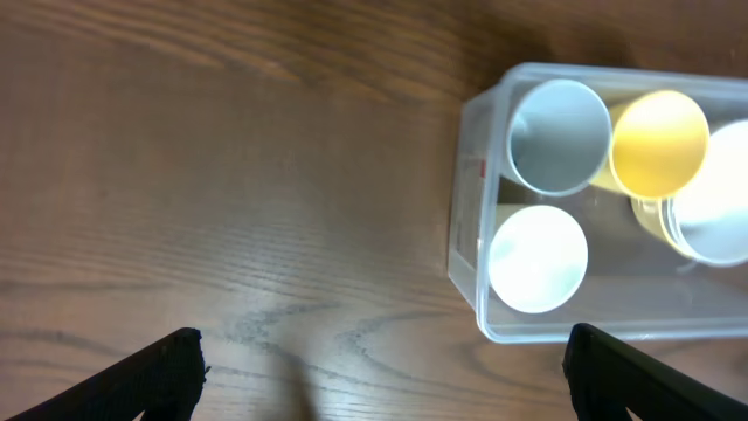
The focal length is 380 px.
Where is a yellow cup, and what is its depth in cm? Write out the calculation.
Pixel: (660, 126)
Edges: (641, 198), (668, 90)
Size in the image = sqrt((668 - 641)^2 + (198 - 90)^2) = 111 px
Real size: about 7.6 cm
Depth = focal length * real size / size in the image = 380 * 7.6 / 111 = 26.0 cm
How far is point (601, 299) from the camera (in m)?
0.384
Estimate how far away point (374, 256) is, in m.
0.339
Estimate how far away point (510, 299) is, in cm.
26.8
